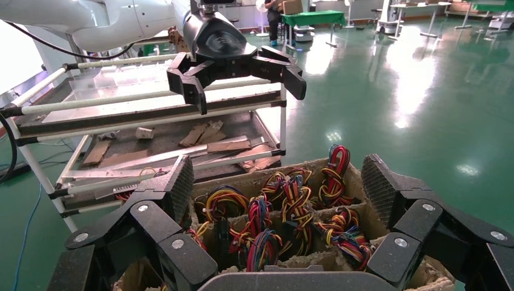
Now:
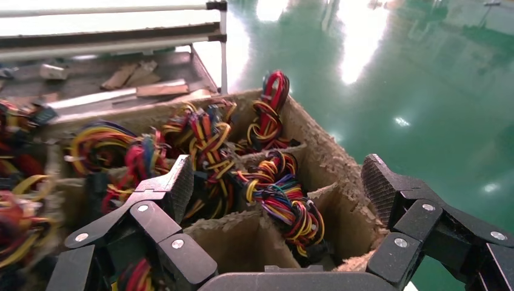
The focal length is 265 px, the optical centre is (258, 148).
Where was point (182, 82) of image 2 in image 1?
[245, 138]
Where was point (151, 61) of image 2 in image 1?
[218, 121]
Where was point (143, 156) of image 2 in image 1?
[258, 211]
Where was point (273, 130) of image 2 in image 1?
[338, 190]
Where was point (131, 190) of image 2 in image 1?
[247, 233]
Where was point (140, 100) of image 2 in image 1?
[211, 155]
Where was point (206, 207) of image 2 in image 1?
[292, 247]
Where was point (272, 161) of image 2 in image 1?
[341, 215]
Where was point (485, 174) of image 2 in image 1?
out of view
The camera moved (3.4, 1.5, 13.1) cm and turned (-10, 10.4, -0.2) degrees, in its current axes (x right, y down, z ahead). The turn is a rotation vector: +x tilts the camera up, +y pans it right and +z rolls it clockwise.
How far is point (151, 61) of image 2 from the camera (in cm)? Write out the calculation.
Match in image 1: (218, 121)
Lens distortion: small
Corrected for the turn = (218, 121) rotated by (10, -10.4, 0.2) degrees = (165, 70)
Shift in x = 165 − 151 = 14 px
Pixels from centre = 165 − 258 = -93 px
Depth = (focal length × move right − pixels from centre × move ahead) ÷ shift = (265 × 3.4 − (-93) × 13.1) ÷ 14 = (901 − (-1218.3)) ÷ 14 = 2119.3 ÷ 14 = 151.4 cm
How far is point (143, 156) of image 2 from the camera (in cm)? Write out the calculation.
Match in image 1: (258, 211)
Lens distortion: small
Corrected for the turn = (258, 211) rotated by (10, -10.4, 0.2) degrees = (210, 164)
Shift in x = 210 − 143 = 67 px
Pixels from centre = 210 − 258 = -48 px
Depth = (focal length × move right − pixels from centre × move ahead) ÷ shift = (265 × 3.4 − (-48) × 13.1) ÷ 67 = (901 − (-628.8)) ÷ 67 = 1529.8 ÷ 67 = 22.8 cm
